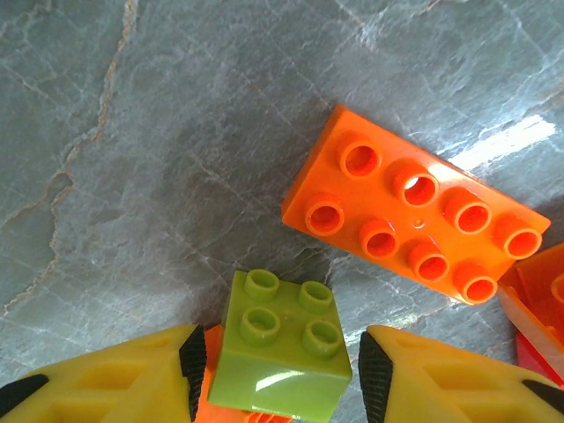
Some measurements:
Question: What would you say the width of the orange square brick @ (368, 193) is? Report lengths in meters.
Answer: Looks like 0.031 m.

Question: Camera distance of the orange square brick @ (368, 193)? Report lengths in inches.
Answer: The camera is 3.3 in from the orange square brick @ (368, 193).

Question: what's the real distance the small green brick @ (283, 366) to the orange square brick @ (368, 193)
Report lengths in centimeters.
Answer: It's about 4.5 cm.

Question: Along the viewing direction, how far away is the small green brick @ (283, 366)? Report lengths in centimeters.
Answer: About 7.9 cm from the camera.

